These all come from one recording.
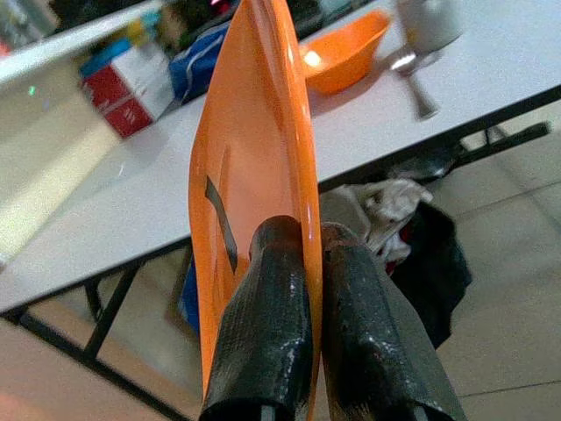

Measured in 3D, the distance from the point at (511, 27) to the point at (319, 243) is 429 mm.
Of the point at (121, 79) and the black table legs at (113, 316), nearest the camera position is the black table legs at (113, 316).
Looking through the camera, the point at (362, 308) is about 61 mm away.
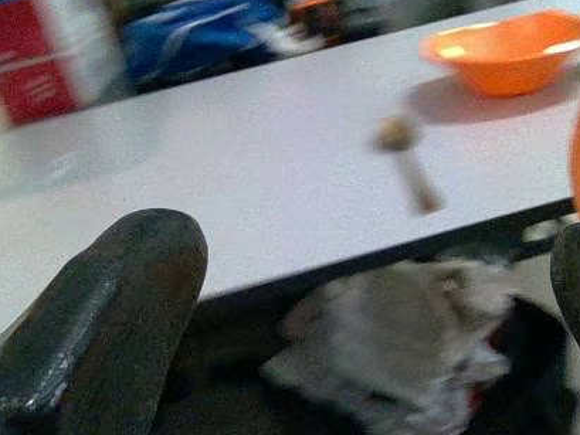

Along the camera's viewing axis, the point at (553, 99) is 528 mm out.
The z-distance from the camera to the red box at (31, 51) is 982 mm.
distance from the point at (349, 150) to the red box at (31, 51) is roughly 694 mm
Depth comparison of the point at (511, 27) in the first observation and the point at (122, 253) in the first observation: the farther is the point at (122, 253) in the first observation.
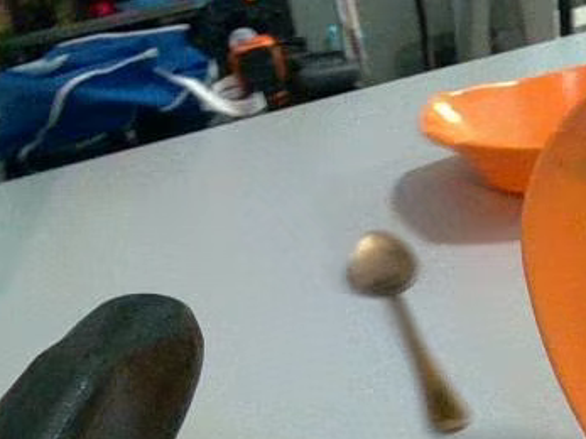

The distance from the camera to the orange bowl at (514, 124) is 547 mm.
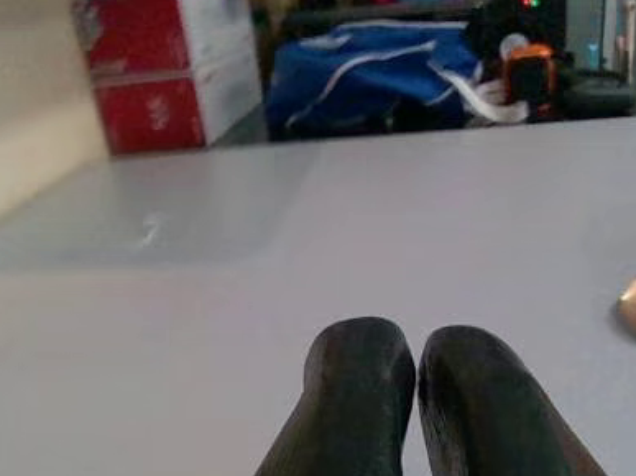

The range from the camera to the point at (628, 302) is 373 mm.
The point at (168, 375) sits 383 mm from the camera.
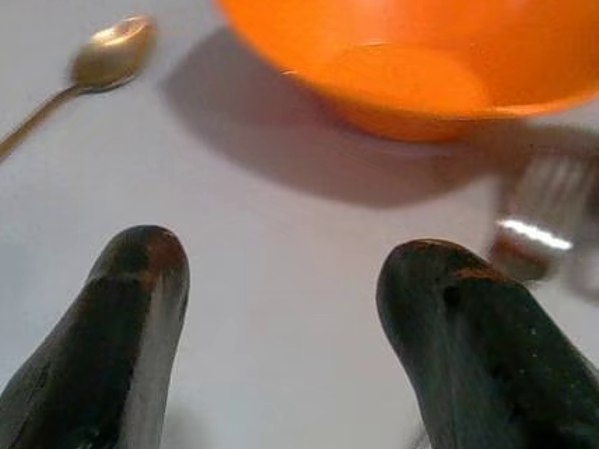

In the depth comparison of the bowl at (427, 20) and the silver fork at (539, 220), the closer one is the silver fork.
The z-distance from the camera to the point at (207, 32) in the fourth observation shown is 961 mm.
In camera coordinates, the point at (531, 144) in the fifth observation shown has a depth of 274 mm.
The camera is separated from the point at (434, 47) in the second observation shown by 632 mm.
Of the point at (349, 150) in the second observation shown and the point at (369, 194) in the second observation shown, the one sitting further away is the point at (349, 150) in the second observation shown.
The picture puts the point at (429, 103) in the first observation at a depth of 349 mm.
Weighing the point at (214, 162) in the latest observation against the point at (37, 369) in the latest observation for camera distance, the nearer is the point at (37, 369) in the latest observation.
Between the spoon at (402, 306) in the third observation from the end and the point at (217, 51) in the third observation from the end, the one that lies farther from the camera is the point at (217, 51) in the third observation from the end.
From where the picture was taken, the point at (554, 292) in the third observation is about 214 mm away.
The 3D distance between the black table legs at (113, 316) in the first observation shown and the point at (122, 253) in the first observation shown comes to 422 mm.
